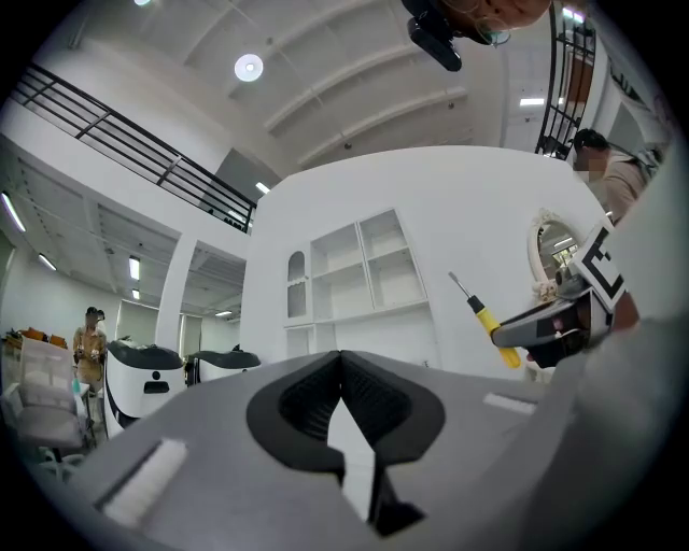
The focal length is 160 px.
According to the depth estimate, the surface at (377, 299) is 0.9 meters from the camera.
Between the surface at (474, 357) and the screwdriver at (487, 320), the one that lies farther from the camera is the surface at (474, 357).
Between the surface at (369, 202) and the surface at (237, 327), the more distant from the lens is the surface at (237, 327).
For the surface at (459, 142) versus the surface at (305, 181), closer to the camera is the surface at (305, 181).
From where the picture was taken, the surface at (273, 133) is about 3.7 meters away.
